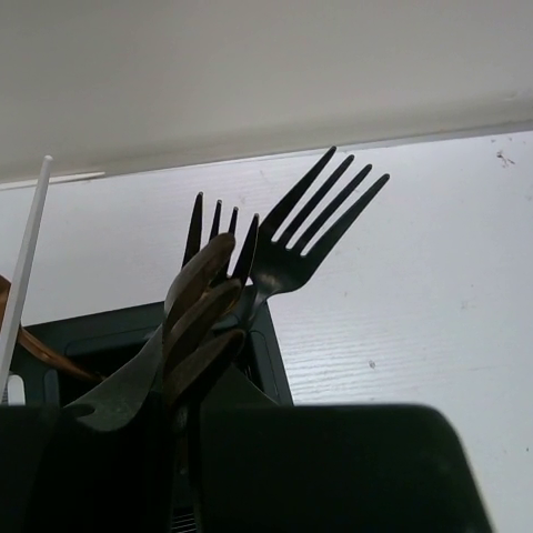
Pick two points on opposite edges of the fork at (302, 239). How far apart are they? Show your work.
Actual span ≈ 2.6 cm
Opposite edges: (270, 213), (325, 257)
Span in the image = √((325 - 270)² + (257 - 213)²) = 70 px
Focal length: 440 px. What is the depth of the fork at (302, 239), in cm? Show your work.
Distance = focal length × actual span / span in the image = 440 × 2.6 / 70 = 16.3 cm
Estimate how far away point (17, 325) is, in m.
0.15
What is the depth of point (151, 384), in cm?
8.8
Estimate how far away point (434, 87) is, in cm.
33.0
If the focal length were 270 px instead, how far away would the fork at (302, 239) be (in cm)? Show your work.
Distance = focal length × actual span / span in the image = 270 × 2.6 / 70 = 10.0 cm
